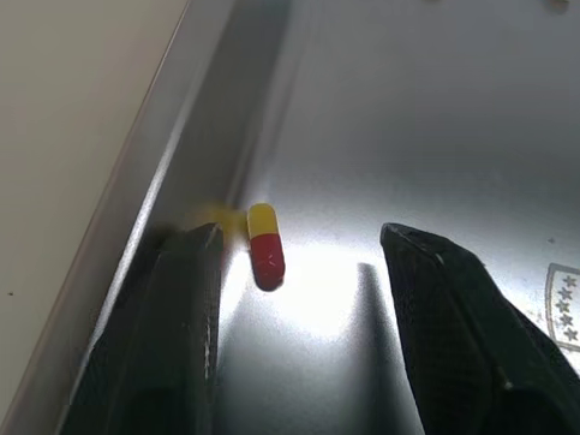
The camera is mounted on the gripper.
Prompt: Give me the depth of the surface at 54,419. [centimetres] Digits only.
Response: 7.0

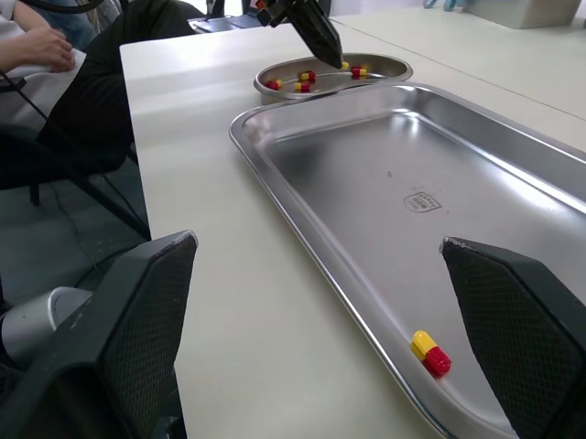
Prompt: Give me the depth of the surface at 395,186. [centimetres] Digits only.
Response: 26.6

